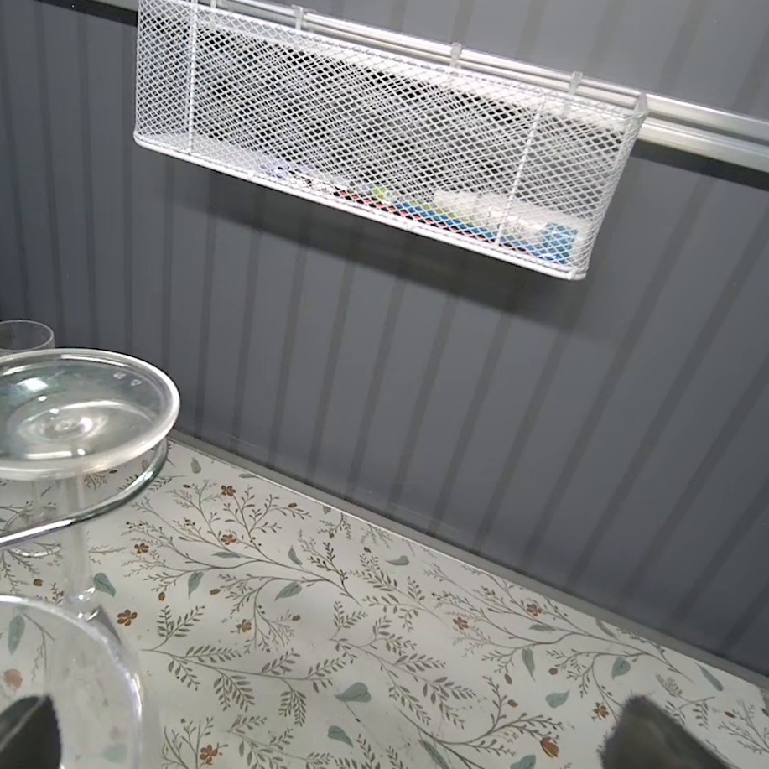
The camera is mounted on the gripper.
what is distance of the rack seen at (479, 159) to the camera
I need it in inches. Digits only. 16.6
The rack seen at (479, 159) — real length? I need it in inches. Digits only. 15.1
